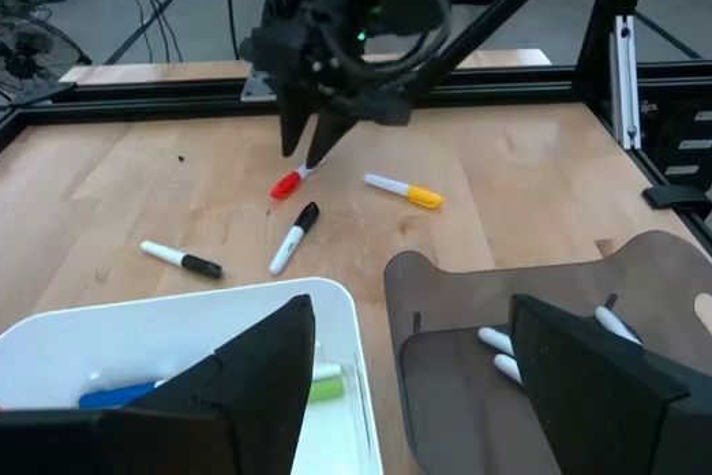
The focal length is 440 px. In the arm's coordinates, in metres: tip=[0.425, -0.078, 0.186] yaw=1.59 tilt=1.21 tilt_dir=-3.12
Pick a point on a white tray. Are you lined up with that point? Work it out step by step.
White tray: pixel (71, 352)
Spot straight below the gripper: below the picture
Error right in the picture ~ -0.187 m
Error up in the picture ~ 0.082 m
Picture right, in the arm's axes = (cos(yaw), sin(yaw)) = (cos(1.59), sin(1.59)) = (-0.019, 1.000)
Picture up, in the arm's axes = (-sin(yaw), cos(yaw)) = (-1.000, -0.019)
Move = error right * picture right + error up * picture up = -0.187 * (-0.019, 1.000) + 0.082 * (-1.000, -0.019) = (-0.078, -0.189) m
Goal = tip + move = (0.425, -0.078) + (-0.078, -0.189) = (0.347, -0.267) m
Distance to move = sqrt((-0.078)**2 + (-0.189)**2) = 0.204 m
Lined up (within 0.02 m)? 0.204 >= 0.02, so no
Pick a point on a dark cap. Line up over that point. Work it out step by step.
Dark cap: pixel (307, 216)
Spot straight below the gripper: below the picture
Error right in the picture ~ -0.067 m
Error up in the picture ~ 0.250 m
Picture right, in the arm's axes = (cos(yaw), sin(yaw)) = (cos(1.59), sin(1.59)) = (-0.019, 1.000)
Picture up, in the arm's axes = (-sin(yaw), cos(yaw)) = (-1.000, -0.019)
Move = error right * picture right + error up * picture up = -0.067 * (-0.019, 1.000) + 0.250 * (-1.000, -0.019) = (-0.249, -0.072) m
Goal = tip + move = (0.425, -0.078) + (-0.249, -0.072) = (0.176, -0.150) m
Distance to move = sqrt((-0.249)**2 + (-0.072)**2) = 0.259 m
Lined up before moving (within 0.02 m)? 0.259 >= 0.02, so no
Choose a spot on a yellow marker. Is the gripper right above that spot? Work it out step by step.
Yellow marker: pixel (420, 195)
Spot straight below the gripper: below the picture
Error right in the picture ~ 0.039 m
Error up in the picture ~ 0.276 m
Picture right, in the arm's axes = (cos(yaw), sin(yaw)) = (cos(1.59), sin(1.59)) = (-0.019, 1.000)
Picture up, in the arm's axes = (-sin(yaw), cos(yaw)) = (-1.000, -0.019)
Move = error right * picture right + error up * picture up = 0.039 * (-0.019, 1.000) + 0.276 * (-1.000, -0.019) = (-0.277, 0.034) m
Goal = tip + move = (0.425, -0.078) + (-0.277, 0.034) = (0.148, -0.044) m
Distance to move = sqrt((-0.277)**2 + 0.034**2) = 0.279 m
Lined up (within 0.02 m)? 0.279 >= 0.02, so no
